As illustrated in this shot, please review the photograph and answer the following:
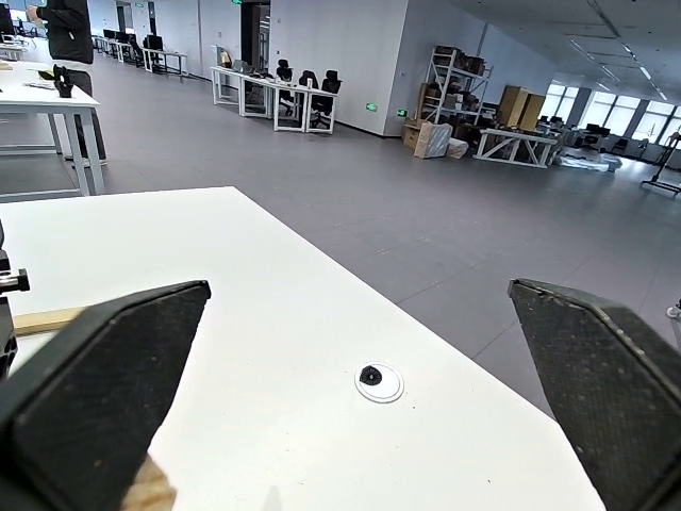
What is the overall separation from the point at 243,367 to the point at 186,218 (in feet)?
1.365

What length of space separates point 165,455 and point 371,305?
305 millimetres

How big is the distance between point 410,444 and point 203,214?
58.9 centimetres

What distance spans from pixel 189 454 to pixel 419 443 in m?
0.209

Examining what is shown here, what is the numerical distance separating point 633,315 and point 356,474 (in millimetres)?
282

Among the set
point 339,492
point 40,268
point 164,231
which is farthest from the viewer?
point 164,231

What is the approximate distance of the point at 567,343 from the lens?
0.073 m

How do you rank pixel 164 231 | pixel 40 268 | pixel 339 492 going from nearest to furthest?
pixel 339 492 < pixel 40 268 < pixel 164 231

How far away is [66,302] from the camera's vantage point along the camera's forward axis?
408 millimetres

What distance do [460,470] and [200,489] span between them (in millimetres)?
225

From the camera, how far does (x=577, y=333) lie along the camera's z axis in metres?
0.070

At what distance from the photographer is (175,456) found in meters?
0.275

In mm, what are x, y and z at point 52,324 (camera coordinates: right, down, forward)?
(-347, 61, 370)

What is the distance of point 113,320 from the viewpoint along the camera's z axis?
0.062 metres

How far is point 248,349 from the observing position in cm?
38.5

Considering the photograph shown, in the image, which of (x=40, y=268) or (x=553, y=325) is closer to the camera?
(x=553, y=325)

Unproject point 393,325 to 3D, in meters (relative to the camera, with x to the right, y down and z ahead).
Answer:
(0.056, 0.077, 0.457)

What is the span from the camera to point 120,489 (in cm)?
6.2

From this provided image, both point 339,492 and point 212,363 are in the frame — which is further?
point 212,363

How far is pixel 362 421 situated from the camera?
0.327 metres

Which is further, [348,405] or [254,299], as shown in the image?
[254,299]

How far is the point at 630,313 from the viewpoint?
0.064 meters

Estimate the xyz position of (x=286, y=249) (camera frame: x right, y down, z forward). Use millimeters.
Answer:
(-125, -39, 598)
